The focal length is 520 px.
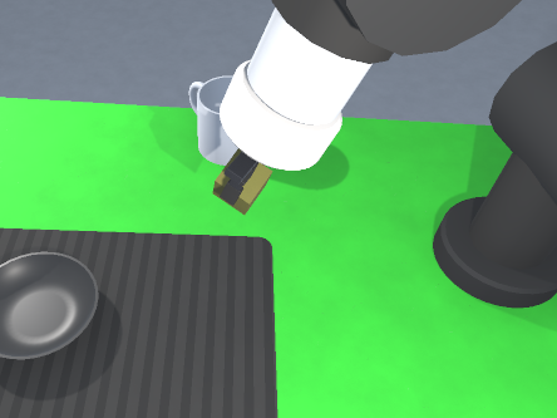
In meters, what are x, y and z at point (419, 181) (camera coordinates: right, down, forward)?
(0.184, -0.033, 0.742)

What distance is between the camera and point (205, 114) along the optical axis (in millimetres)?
686

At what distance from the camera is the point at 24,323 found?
52.2 centimetres

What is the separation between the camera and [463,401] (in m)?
0.524

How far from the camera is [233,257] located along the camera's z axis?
619mm

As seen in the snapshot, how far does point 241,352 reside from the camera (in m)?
0.533

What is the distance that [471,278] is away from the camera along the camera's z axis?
1.964 feet

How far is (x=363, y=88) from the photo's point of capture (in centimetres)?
207.3

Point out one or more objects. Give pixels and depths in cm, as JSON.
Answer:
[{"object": "bowl", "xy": [33, 305], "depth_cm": 53.8}]

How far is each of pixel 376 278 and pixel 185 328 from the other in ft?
0.753

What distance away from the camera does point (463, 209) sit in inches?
26.05

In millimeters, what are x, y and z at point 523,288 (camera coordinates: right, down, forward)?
(254, 86, 586)
